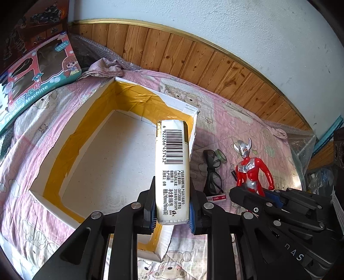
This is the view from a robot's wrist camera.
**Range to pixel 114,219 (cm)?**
~6.9 centimeters

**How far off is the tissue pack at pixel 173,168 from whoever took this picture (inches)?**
~3.5 inches

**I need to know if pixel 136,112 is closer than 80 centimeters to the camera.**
Yes

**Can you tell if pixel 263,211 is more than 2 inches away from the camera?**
Yes

